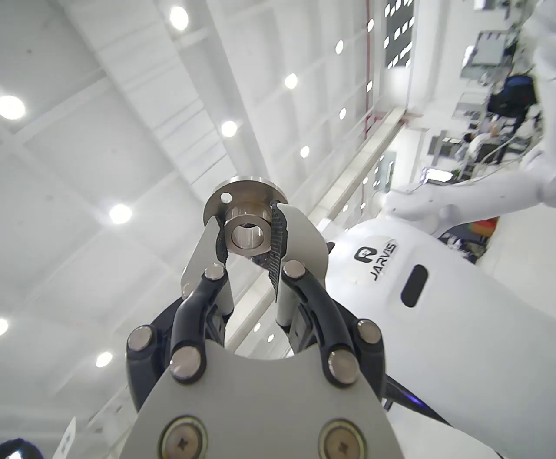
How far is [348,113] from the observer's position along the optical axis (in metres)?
5.81

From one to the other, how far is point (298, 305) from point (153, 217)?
4.03 meters

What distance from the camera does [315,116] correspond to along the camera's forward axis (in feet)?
16.35

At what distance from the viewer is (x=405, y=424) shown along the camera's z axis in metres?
2.76

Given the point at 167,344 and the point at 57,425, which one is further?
the point at 57,425

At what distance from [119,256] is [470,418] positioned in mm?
4120

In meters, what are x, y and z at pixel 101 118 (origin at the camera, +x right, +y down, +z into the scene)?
(-2.214, -1.420, 2.755)

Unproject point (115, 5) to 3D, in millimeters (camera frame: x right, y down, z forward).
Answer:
(-1769, -2605, 2239)

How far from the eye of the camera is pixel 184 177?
3.70 metres

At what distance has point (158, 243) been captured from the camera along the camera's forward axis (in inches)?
148.96

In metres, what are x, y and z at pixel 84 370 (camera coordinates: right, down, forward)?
(-3.084, 2.536, 3.398)

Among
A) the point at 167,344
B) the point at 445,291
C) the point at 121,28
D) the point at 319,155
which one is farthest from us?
the point at 319,155

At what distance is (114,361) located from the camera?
370.7 centimetres

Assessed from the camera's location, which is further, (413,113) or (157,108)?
(413,113)

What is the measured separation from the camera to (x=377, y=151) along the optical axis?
20.014ft

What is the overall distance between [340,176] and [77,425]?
27.299 ft

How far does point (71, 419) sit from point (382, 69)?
1089.5 cm

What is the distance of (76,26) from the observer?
210.4cm

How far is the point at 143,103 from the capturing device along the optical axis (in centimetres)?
288.4

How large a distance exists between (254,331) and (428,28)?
8.26 meters

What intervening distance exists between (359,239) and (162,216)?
388.4cm

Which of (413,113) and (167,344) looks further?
(413,113)

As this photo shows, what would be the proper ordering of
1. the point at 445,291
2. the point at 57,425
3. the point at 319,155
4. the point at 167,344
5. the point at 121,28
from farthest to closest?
1. the point at 319,155
2. the point at 57,425
3. the point at 121,28
4. the point at 445,291
5. the point at 167,344
